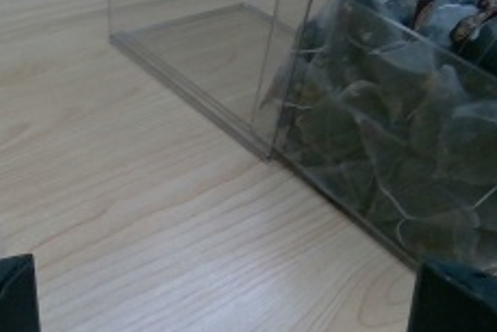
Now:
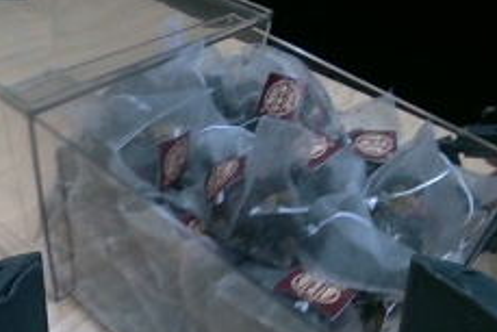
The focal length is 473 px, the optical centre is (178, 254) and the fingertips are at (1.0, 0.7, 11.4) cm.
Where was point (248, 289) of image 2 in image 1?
[489, 107]
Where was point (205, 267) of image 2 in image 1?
[447, 97]
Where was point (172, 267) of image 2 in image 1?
[414, 101]
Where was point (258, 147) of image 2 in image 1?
out of view
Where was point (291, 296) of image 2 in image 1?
out of view
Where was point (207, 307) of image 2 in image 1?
[441, 131]
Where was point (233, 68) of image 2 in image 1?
out of view
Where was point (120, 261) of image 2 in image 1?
[354, 107]
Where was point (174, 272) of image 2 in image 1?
[414, 106]
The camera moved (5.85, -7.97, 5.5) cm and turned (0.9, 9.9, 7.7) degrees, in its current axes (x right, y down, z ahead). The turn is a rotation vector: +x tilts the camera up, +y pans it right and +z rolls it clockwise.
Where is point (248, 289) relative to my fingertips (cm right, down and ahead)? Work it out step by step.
Same point in image 1: (489, 107)
Lens distortion: small
Corrected for the turn = (489, 107) rotated by (-0.9, -9.9, -7.7) degrees = (363, 96)
Disparity in y = 96 − 289 = -193 px
Pixels from centre = 96 − 254 = -158 px
Depth = (focal length × move down − pixels from centre × move ahead) ÷ disparity = (473 × (-7.97) − (-158) × 5.5) ÷ (-193) = (-3769.81 − (-869)) ÷ (-193) = -2900.81 ÷ (-193) = 15.0 cm
Right of the camera = (x − centre x) × depth ÷ focal length = (248 − 178) × 15.0 ÷ 473 = 2.2 cm
Down from the camera = (y − centre y) × depth ÷ focal length = (289 − 254) × 15.0 ÷ 473 = 1.1 cm
From the fingertips = (right, down, depth) − fingertips = (2.2, 1.1, 15.0) − (1.0, 0.7, 11.4) = (1.2, 0.4, 3.6) cm
Between the fingers? no
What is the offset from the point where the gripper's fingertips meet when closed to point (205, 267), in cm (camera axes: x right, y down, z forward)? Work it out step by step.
Same point in image 1: (447, 97)
Lens distortion: small
Corrected for the turn = (447, 97) rotated by (-0.9, -9.9, -7.7) degrees = (326, 90)
Disparity in y = 90 − 267 = -177 px
Pixels from centre = 90 − 254 = -164 px
Depth = (focal length × move down − pixels from centre × move ahead) ÷ disparity = (473 × (-7.97) − (-164) × 5.5) ÷ (-177) = (-3769.81 − (-902)) ÷ (-177) = -2867.81 ÷ (-177) = 16.2 cm
Right of the camera = (x − centre x) × depth ÷ focal length = (205 − 178) × 16.2 ÷ 473 = 0.9 cm
Down from the camera = (y − centre y) × depth ÷ focal length = (267 − 254) × 16.2 ÷ 473 = 0.4 cm
From the fingertips = (right, down, depth) − fingertips = (0.9, 0.4, 16.2) − (1.0, 0.7, 11.4) = (-0.1, -0.3, 4.8) cm
Between the fingers? no
